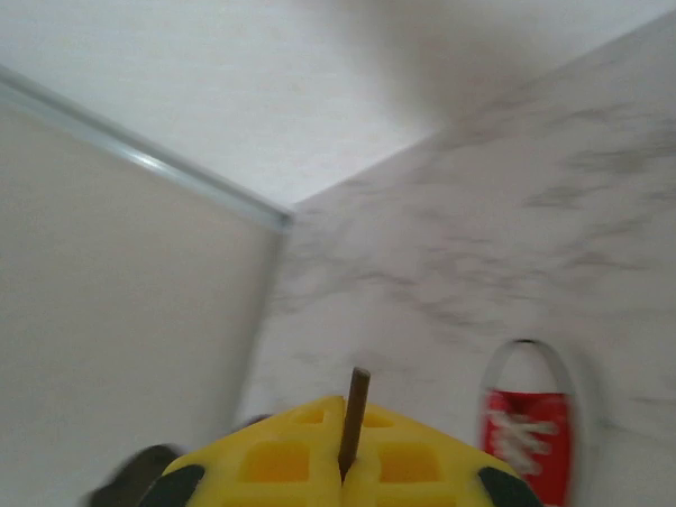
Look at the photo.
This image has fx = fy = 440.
[request] Please report the distance between the lens and the spot at pixel (605, 84).
[reply] About 44.3 cm
[request] Do you think the spot at pixel (357, 118) or the spot at pixel (136, 421) is closer to the camera?
[reply] The spot at pixel (357, 118)
[request] What distance separates the spot at pixel (12, 233) from the camera?
[reply] About 70.8 cm
[request] Depth reading at the spot at pixel (458, 450)?
[reply] About 6.9 cm
[request] In this picture, how far from the camera is the spot at pixel (119, 451)?
[reply] About 74.0 cm
[request] Depth of the spot at pixel (118, 387) from the viewer?
[reply] About 75.8 cm
[request] Estimate, in the real 3D scene, the distance from the spot at pixel (357, 118) to the spot at pixel (136, 421).
[reply] About 63.0 cm
